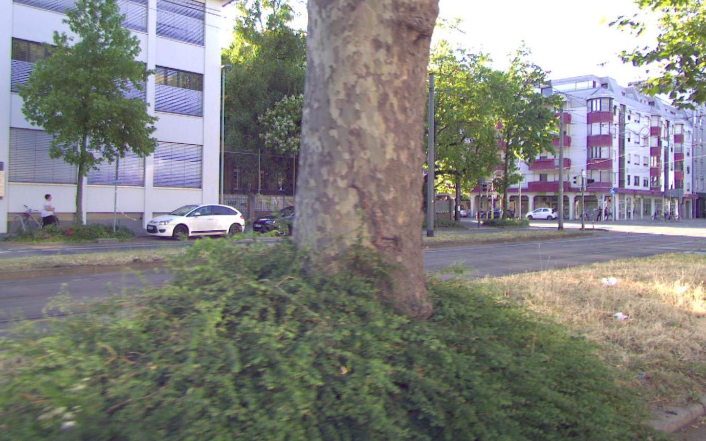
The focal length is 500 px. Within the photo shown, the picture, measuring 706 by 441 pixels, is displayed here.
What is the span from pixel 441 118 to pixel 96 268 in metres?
24.4

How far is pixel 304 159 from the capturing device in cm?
325

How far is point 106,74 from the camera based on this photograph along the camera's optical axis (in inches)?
670

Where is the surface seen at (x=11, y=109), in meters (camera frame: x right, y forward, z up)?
(-14.54, 20.03, 4.51)

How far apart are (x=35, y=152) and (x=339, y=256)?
74.5ft

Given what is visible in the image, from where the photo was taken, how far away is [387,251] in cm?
309

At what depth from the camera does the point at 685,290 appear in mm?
7458

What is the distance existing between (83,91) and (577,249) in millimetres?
18311

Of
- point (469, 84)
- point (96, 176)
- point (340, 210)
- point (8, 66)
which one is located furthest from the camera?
point (469, 84)

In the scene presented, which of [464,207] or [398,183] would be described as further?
[464,207]

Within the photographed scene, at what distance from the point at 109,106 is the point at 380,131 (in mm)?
16546

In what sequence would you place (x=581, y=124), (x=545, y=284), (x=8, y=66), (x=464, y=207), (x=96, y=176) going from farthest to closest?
1. (x=464, y=207)
2. (x=581, y=124)
3. (x=96, y=176)
4. (x=8, y=66)
5. (x=545, y=284)

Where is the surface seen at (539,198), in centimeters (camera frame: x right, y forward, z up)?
(2580, 7258, 299)

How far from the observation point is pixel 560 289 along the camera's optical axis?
7.31 metres

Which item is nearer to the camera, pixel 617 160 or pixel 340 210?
pixel 340 210

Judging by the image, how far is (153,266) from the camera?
439 inches

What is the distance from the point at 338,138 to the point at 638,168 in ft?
267

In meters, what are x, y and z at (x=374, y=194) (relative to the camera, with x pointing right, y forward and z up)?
(0.13, 3.10, 0.15)

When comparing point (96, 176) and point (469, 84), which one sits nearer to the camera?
point (96, 176)

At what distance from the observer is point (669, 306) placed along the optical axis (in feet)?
20.5

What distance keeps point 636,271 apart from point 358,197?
7.72 metres

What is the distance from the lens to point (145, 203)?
79.7 feet

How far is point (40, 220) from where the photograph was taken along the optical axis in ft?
61.1
